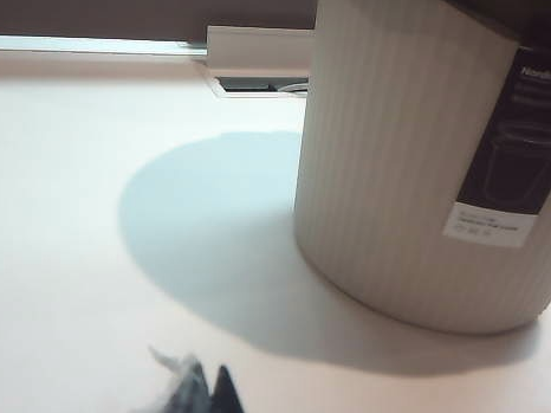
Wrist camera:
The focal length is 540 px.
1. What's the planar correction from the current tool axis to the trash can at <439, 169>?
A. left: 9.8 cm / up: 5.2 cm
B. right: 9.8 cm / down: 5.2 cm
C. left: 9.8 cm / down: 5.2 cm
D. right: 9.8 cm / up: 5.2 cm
B
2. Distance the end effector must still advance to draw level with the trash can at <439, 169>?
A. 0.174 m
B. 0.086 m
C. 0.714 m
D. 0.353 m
A
